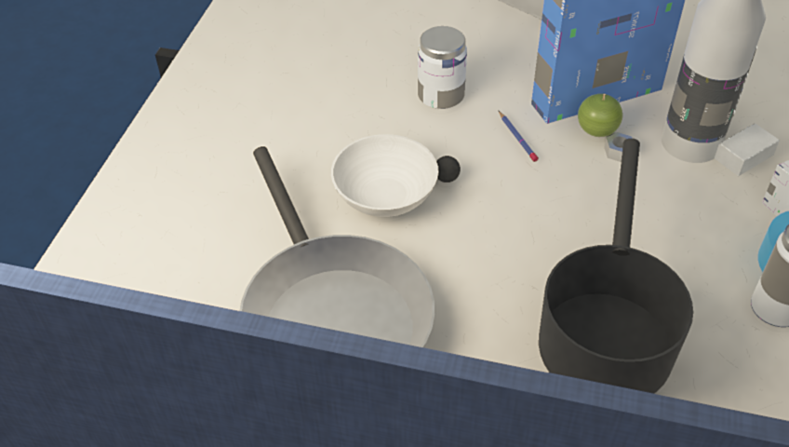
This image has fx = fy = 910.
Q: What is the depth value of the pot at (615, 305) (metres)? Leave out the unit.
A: 1.157
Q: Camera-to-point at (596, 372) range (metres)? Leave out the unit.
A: 1.020
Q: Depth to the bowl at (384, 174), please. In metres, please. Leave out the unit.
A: 1.322
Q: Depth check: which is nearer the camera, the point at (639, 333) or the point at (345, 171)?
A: point at (639, 333)
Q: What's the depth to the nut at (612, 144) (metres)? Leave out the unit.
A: 1.334
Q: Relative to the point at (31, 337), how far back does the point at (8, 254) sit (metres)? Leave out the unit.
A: 1.676
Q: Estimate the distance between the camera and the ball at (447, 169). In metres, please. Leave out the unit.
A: 1.287
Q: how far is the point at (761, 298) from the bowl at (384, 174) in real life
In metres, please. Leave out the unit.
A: 0.536
